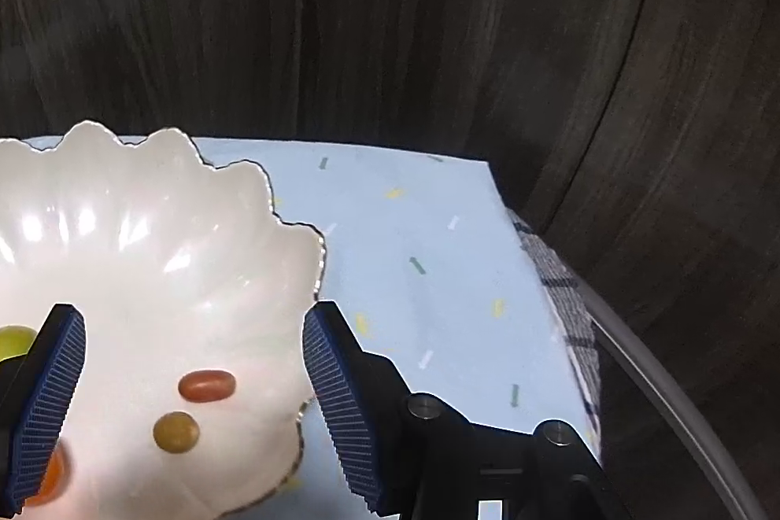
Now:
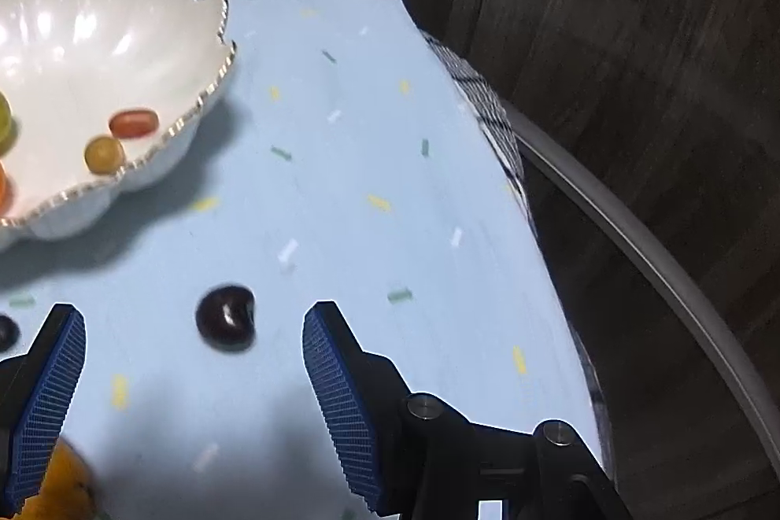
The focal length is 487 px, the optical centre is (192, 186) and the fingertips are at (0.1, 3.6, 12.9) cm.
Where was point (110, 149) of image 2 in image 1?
[185, 430]
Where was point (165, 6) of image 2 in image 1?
[237, 217]
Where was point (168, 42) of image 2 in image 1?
[241, 265]
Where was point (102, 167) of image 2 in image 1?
[176, 448]
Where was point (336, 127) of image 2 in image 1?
[427, 374]
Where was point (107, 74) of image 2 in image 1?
[165, 293]
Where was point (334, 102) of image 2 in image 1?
[425, 333]
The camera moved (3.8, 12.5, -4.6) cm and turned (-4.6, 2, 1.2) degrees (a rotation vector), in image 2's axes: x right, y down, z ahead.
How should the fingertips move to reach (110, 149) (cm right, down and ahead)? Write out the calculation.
Same point in image 1: (185, 430)
Lens distortion: too large to triangulate
Depth by eye ≈ 27.2 cm
Right of the camera = (x − centre x) × depth / focal length = (110 − 192) × 27.2 / 487 = -4.6 cm
Down from the camera = (y − centre y) × depth / focal length = (149 − 186) × 27.2 / 487 = -2.1 cm
From the fingertips = (right, down, depth) − fingertips = (-4.6, -2.1, 27.2) − (0.1, 3.6, 12.9) = (-4.7, -5.7, 14.3) cm
Is that point where the fingertips would close? no
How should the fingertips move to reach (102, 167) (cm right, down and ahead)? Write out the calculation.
Same point in image 1: (176, 448)
Lens distortion: too large to triangulate
Depth by eye ≈ 27.4 cm
Right of the camera = (x − centre x) × depth / focal length = (102 − 192) × 27.4 / 487 = -5.1 cm
Down from the camera = (y − centre y) × depth / focal length = (167 − 186) × 27.4 / 487 = -1.1 cm
From the fingertips = (right, down, depth) − fingertips = (-5.1, -1.1, 27.4) − (0.1, 3.6, 12.9) = (-5.2, -4.7, 14.5) cm
Is that point where the fingertips would close? no
